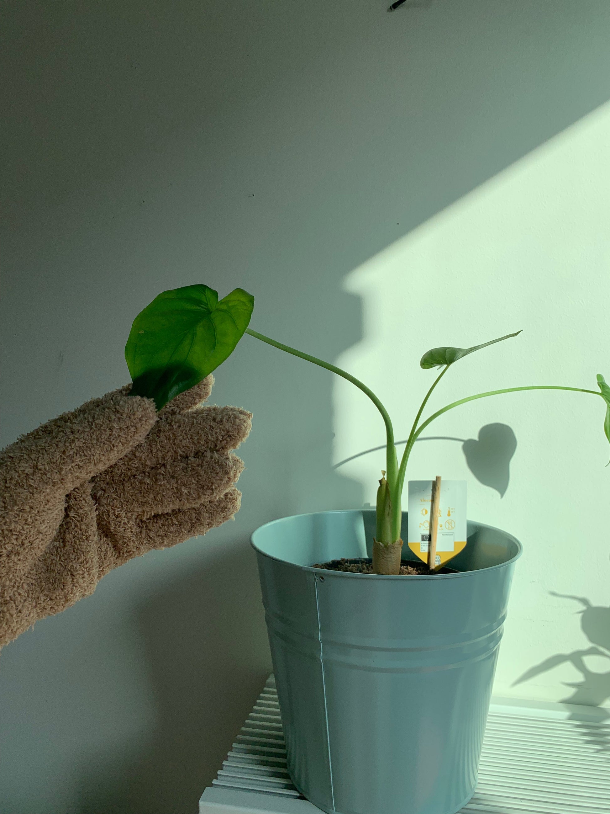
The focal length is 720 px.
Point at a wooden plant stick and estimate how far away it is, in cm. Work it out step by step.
Location: (434, 522)
Edges: (431, 570), (438, 475)
Size in pixels = √((438 - 431)² + (570 - 475)²) = 95 px
Physical size ≈ 6.2 cm
Distance = focal length × physical size / size in pixels = 720 × 6.2 / 95 = 47.0 cm
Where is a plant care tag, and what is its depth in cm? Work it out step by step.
Location: (443, 519)
Edges: (437, 566), (442, 480)
Size in pixels = √((442 - 437)² + (566 - 480)²) = 86 px
Physical size ≈ 5.6 cm
Distance = focal length × physical size / size in pixels = 720 × 5.6 / 86 = 46.9 cm
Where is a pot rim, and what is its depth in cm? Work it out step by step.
Location: (379, 577)
Edges: (249, 543), (516, 560)
Size in pixels = √((516 - 249)² + (560 - 543)²) = 268 px
Physical size ≈ 14.7 cm
Distance = focal length × physical size / size in pixels = 720 × 14.7 / 268 = 39.5 cm
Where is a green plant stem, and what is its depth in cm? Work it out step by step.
Location: (379, 406)
Edges: (250, 328), (398, 536)
Size in pixels = √((398 - 250)² + (536 - 328)²) = 255 px
Physical size ≈ 15.4 cm
Distance = focal length × physical size / size in pixels = 720 × 15.4 / 255 = 43.5 cm
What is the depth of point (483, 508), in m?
0.536
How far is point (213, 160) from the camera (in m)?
0.566
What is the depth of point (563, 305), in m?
0.519
